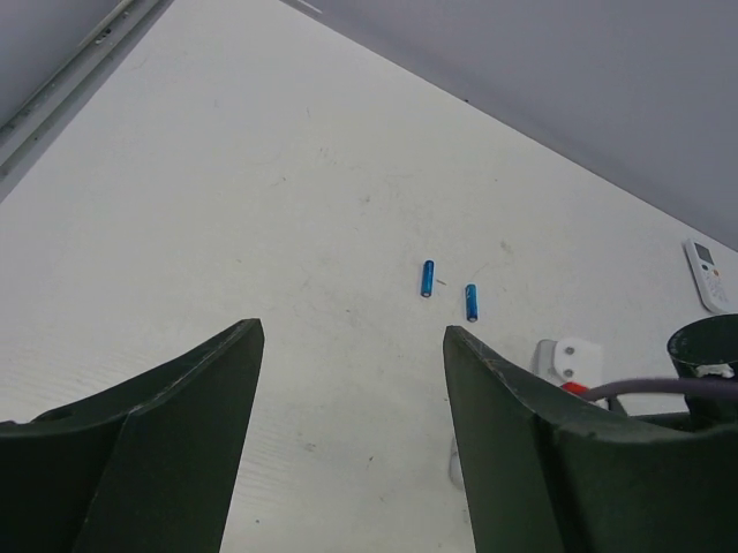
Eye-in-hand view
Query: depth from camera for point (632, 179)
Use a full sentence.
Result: The depth of point (632, 179) is 802 mm.
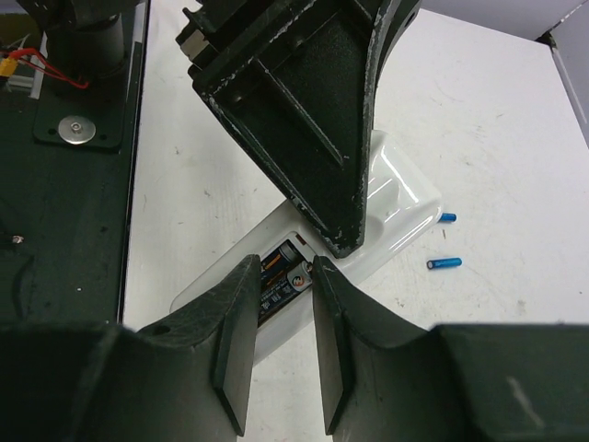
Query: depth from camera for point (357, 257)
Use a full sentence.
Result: The depth of point (357, 257) is 146 mm.
